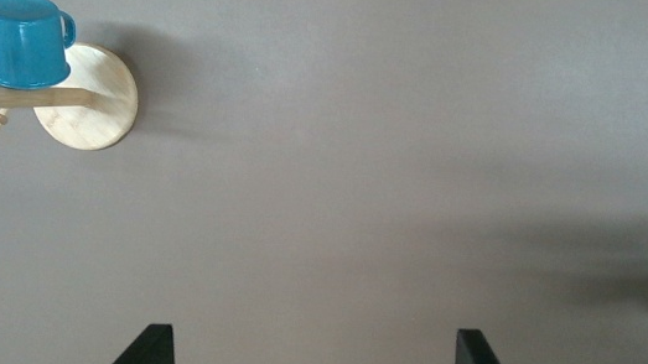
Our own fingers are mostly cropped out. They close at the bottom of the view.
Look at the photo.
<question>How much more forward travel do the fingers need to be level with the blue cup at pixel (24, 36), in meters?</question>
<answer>The blue cup at pixel (24, 36) is 0.279 m ahead.</answer>
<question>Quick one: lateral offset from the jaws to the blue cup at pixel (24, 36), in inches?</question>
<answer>Something like 11.0 in to the left.</answer>
